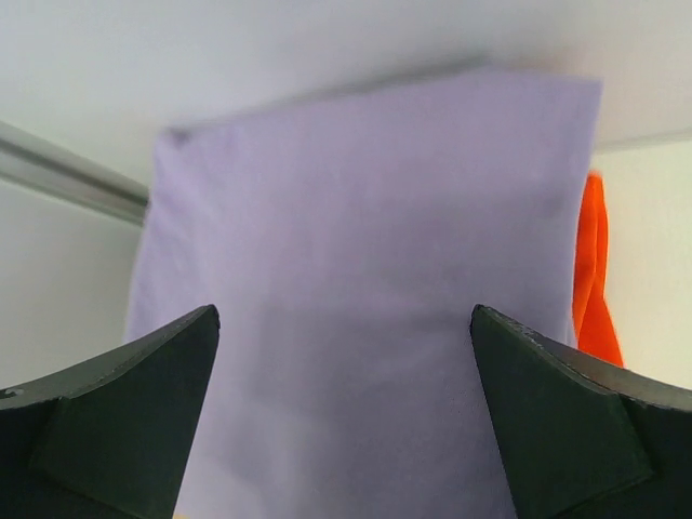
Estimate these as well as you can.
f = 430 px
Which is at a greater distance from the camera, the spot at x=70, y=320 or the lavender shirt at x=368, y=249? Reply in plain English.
Of the spot at x=70, y=320 and the lavender shirt at x=368, y=249, the more remote from the camera is the spot at x=70, y=320.
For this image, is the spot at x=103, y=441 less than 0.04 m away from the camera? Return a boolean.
false
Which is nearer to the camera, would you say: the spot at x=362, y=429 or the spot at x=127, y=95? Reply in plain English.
Between the spot at x=362, y=429 and the spot at x=127, y=95, the one closer to the camera is the spot at x=362, y=429.
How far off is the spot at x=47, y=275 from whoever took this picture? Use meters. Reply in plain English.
From the lens, the spot at x=47, y=275 is about 0.322 m away.
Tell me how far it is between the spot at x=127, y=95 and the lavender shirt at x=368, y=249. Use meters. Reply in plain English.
Straight-line distance, the spot at x=127, y=95 to the lavender shirt at x=368, y=249: 0.175 m.
